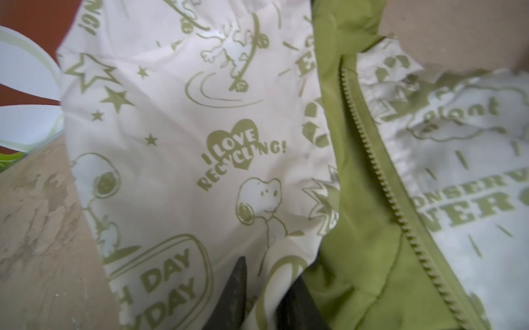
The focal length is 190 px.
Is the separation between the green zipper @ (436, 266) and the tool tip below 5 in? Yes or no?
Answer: Yes.
